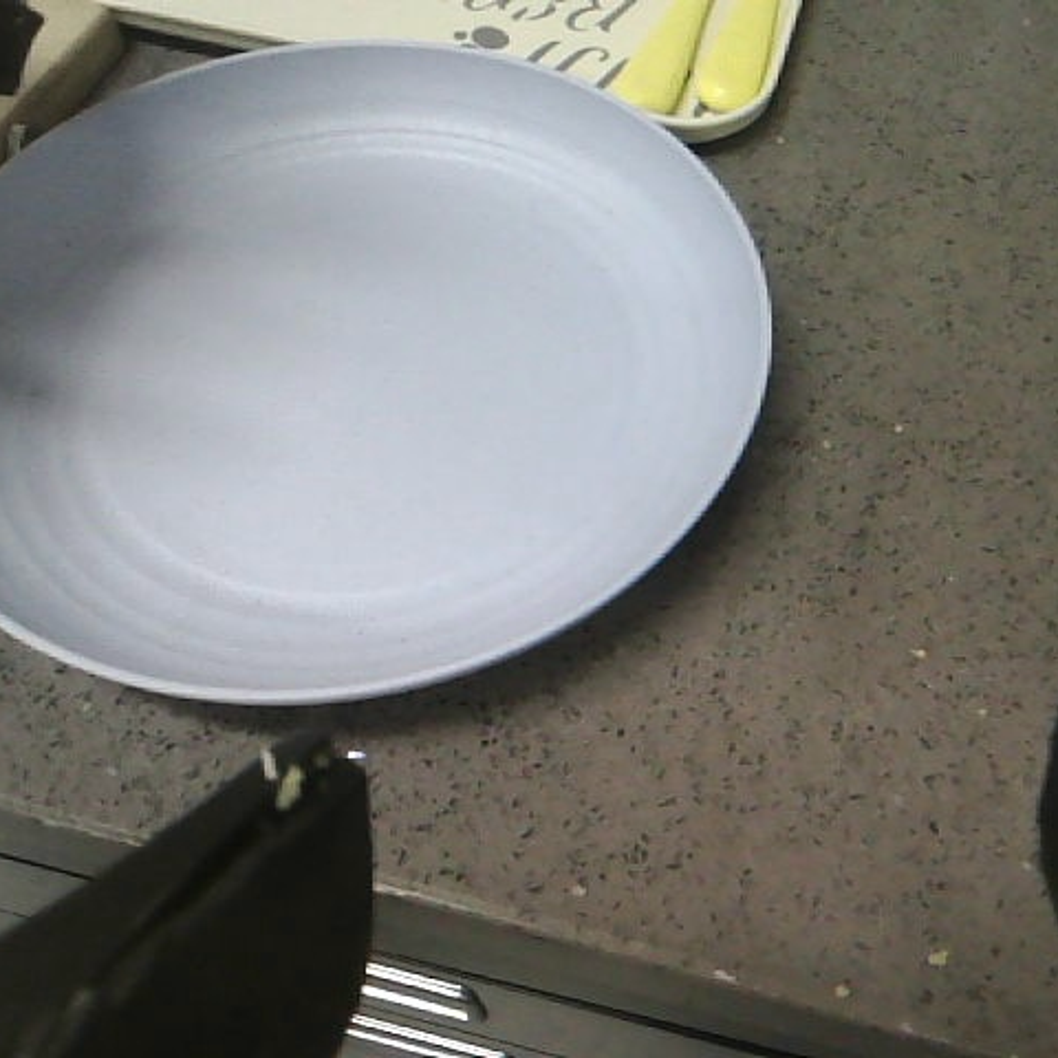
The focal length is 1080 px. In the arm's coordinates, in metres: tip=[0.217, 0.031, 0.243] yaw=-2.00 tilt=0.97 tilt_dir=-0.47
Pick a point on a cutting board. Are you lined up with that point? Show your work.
Cutting board: at (78, 42)
Where the gripper would land if it went straight down: (675, 1030)
Gap right in the image ≈ -0.195 m
Gap up in the image ≈ 0.294 m
Image right, in the arm's axes = (cos(yaw), sin(yaw)) = (cos(-2.00), sin(-2.00)) = (-0.416, -0.909)
Image up, in the arm's axes = (-sin(yaw), cos(yaw)) = (0.909, -0.416)
Move = gap right · image right + gap up · image up = -0.195 · (-0.416, -0.909) + 0.294 · (0.909, -0.416) = (0.348, 0.055) m
Goal = tip + move = (0.217, 0.031) + (0.348, 0.055) = (0.565, 0.086) m
Length of the move = √(0.348² + 0.055²) = 0.352 m
Lined up (within 0.02 m)? 0.352 ≥ 0.02, so no
